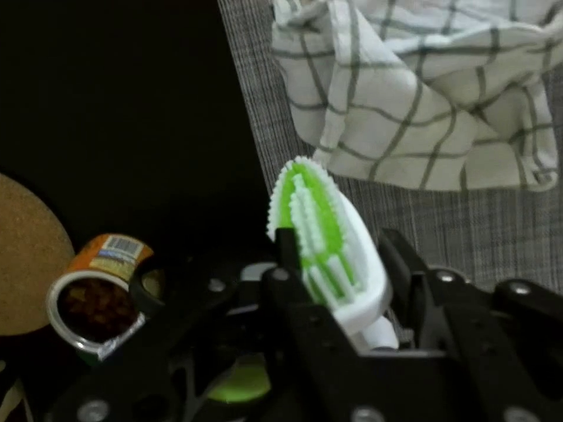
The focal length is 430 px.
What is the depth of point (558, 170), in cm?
34.7
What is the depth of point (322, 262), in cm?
15.6
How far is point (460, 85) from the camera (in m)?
0.266
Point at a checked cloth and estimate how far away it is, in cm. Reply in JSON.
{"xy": [406, 118], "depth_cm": 25.7}
